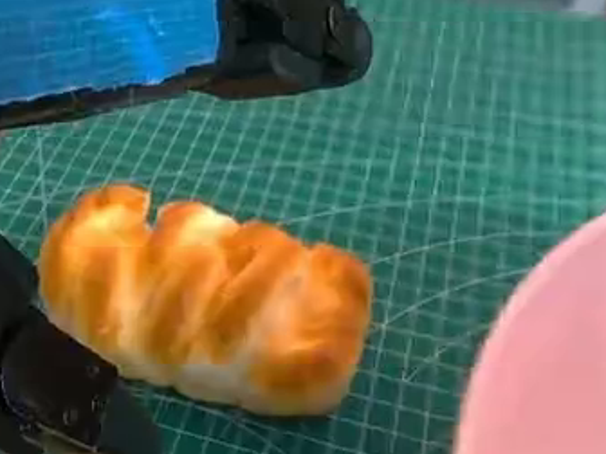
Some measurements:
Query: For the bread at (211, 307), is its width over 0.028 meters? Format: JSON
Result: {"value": true}
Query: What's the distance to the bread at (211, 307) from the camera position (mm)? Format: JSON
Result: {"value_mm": 218}
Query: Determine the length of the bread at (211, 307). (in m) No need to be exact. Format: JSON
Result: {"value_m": 0.11}
